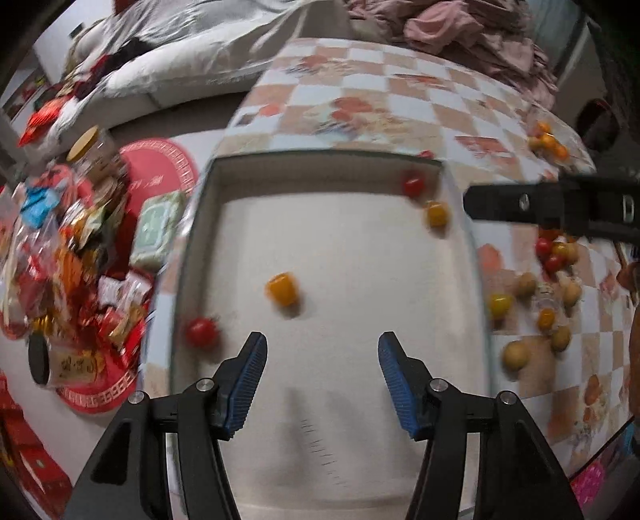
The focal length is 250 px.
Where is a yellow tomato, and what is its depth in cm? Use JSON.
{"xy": [282, 288], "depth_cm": 15.9}
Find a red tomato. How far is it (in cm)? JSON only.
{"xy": [201, 331], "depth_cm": 14.7}
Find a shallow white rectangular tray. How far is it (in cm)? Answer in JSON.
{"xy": [457, 210], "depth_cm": 17.4}
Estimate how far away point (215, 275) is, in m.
0.18
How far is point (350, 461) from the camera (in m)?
0.13
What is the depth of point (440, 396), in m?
0.07
